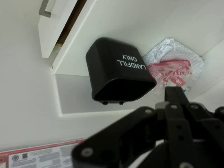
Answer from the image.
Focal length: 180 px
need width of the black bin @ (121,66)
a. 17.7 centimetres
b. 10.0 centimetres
a
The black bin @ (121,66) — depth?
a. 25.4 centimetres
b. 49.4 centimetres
b
